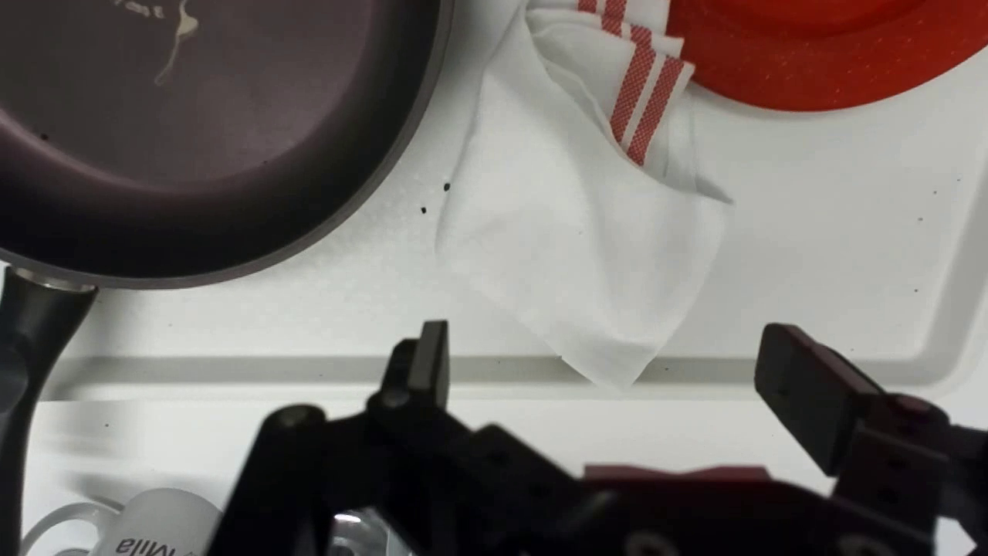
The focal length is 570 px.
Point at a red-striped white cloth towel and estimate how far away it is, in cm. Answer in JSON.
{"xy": [591, 109], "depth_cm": 29.0}
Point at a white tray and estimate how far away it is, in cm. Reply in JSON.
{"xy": [852, 259], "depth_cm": 35.3}
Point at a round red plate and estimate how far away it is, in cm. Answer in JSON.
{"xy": [790, 55], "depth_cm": 29.3}
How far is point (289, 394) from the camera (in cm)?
36.3
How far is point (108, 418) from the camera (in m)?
0.380
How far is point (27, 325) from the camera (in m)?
0.295
